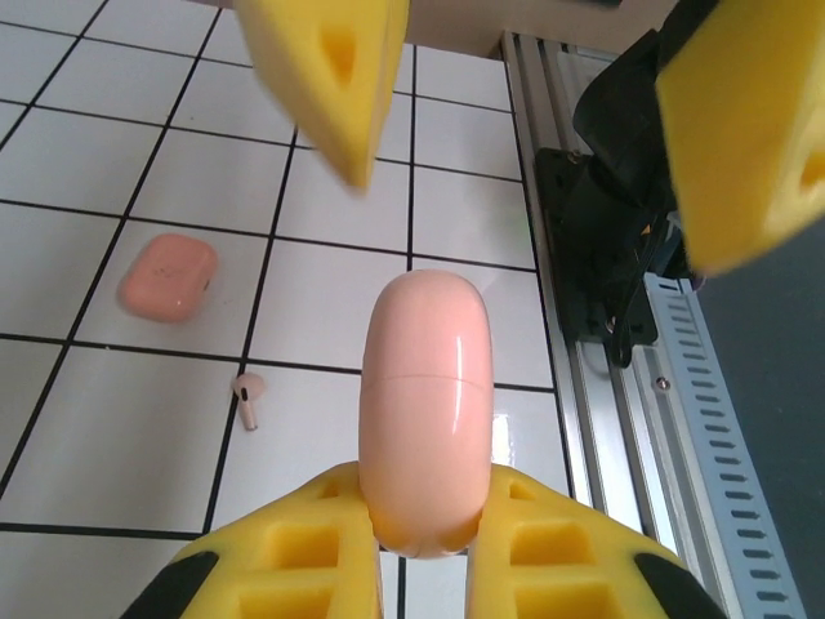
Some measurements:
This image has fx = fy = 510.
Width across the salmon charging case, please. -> Maybe 46 millimetres.
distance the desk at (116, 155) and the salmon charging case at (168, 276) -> Close to 140 millimetres.
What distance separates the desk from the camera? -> Estimated at 379 millimetres.
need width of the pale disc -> Maybe 19 millimetres.
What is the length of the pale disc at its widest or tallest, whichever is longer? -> It comes to about 43 millimetres.
